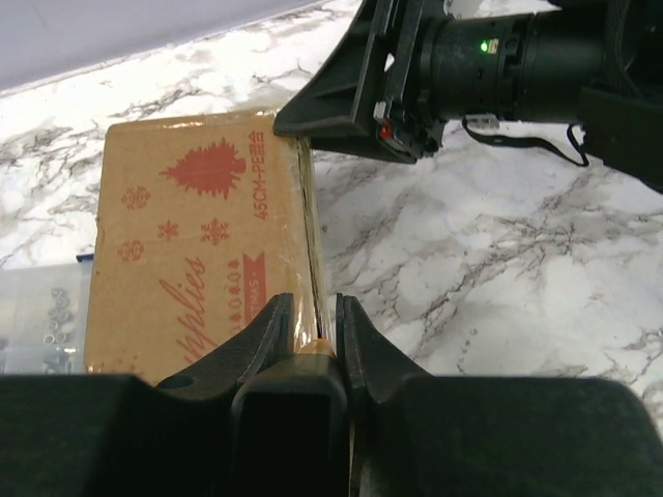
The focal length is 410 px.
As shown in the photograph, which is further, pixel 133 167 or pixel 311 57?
pixel 311 57

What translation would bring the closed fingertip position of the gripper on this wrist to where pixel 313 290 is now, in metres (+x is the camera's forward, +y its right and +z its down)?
(0.114, -0.007, 0.005)

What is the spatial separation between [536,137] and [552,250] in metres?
0.131

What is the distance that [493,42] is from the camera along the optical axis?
0.213m

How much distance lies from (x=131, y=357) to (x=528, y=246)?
35.0 cm

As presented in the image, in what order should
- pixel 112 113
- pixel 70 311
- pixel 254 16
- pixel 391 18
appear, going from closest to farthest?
pixel 391 18 < pixel 70 311 < pixel 112 113 < pixel 254 16

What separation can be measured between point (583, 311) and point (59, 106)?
0.582 m

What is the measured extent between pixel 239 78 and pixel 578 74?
0.369 meters

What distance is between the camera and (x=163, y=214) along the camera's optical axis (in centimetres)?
26.3

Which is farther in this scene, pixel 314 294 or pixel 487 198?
pixel 487 198

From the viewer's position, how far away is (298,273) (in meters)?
0.254

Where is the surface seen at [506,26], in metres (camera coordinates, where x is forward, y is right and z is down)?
(0.211, 0.090, -0.119)

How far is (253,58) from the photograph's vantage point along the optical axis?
472 mm

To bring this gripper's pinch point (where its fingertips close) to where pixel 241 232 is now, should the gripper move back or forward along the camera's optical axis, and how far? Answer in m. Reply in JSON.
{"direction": "forward", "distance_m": 0.109}

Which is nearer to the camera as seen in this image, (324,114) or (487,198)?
(324,114)

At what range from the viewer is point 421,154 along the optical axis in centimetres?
27.9

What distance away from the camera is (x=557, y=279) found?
380 mm

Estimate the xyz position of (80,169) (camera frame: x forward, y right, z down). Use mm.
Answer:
(418, -265, -88)

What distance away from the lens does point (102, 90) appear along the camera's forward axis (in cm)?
45.4

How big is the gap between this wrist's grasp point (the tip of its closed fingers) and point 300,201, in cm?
13.0

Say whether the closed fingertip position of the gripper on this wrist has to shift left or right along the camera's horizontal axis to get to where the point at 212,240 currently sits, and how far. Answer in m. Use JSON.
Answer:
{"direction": "left", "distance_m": 0.070}

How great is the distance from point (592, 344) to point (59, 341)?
0.467m

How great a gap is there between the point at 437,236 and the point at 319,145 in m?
0.156

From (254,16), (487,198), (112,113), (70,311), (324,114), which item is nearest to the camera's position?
(324,114)

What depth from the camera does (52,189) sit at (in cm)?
40.9

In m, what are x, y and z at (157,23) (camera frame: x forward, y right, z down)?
(0.462, -0.204, -0.265)

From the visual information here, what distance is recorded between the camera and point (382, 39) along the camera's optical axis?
23.7 cm
